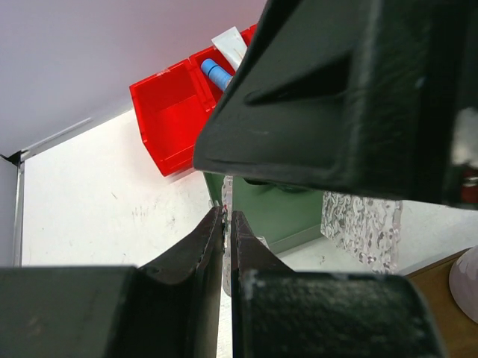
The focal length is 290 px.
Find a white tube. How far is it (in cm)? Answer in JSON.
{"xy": [229, 42], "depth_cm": 50.8}
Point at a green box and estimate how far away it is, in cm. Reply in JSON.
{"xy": [282, 216], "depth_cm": 43.0}
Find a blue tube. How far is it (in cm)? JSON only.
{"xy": [216, 74], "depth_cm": 51.2}
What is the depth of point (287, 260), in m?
0.40
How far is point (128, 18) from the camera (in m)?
0.51
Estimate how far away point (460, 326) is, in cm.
30.2
